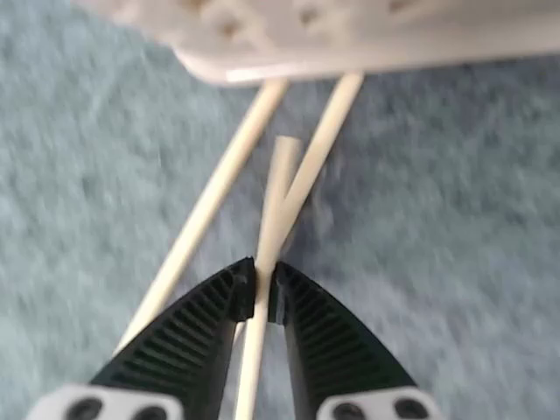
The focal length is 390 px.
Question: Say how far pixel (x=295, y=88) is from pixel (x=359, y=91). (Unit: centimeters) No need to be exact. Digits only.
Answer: 2

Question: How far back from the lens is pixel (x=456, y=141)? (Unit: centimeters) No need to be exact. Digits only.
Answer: 11

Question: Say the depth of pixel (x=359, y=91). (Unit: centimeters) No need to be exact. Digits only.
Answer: 11

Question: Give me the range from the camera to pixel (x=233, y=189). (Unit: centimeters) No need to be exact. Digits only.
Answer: 13

